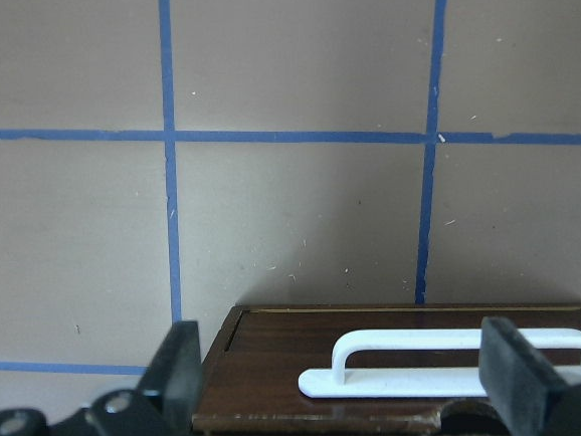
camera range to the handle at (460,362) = 331 mm
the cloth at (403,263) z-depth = can't see any cloth
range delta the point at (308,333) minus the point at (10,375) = -106 mm
